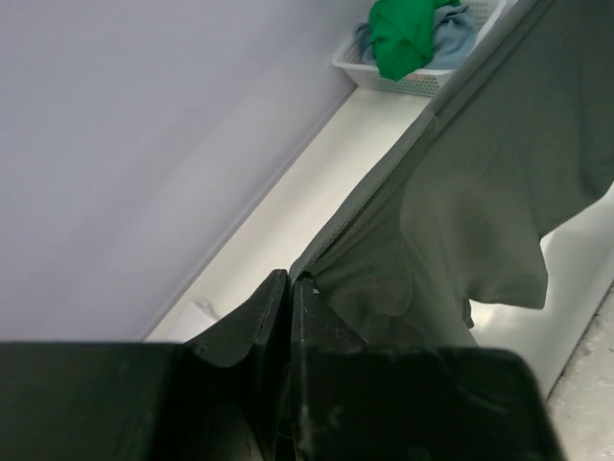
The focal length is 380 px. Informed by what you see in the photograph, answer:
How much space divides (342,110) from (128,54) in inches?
21.22

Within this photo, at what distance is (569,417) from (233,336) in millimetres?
569

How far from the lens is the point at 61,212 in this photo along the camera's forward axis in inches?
26.86

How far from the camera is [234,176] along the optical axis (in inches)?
35.89

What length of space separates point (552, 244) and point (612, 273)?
0.086 m

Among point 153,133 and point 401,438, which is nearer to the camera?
point 401,438

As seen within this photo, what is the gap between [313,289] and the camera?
4.78 inches

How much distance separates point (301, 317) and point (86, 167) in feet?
2.377

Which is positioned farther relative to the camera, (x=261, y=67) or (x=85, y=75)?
(x=261, y=67)

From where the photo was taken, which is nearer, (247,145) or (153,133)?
(153,133)

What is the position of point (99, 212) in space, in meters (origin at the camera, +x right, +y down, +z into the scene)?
(-0.399, -0.047, 0.729)

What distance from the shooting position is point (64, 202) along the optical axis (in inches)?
26.76

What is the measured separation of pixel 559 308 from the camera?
0.542m

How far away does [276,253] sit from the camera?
33.05 inches

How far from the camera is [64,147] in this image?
64.7 cm

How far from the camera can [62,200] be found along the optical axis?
67.6cm

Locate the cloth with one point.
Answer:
(460,192)

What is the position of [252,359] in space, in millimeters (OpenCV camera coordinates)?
(-9, 21, 65)
